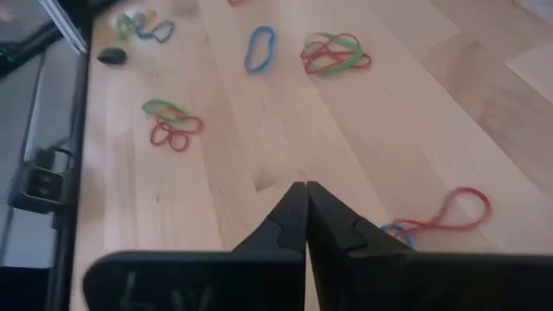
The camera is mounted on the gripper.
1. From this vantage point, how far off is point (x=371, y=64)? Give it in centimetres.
27.9
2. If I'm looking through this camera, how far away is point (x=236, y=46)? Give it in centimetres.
37.1
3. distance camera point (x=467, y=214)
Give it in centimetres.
19.3
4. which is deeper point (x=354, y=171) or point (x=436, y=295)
point (x=354, y=171)
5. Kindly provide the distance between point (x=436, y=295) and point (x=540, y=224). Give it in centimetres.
20.6
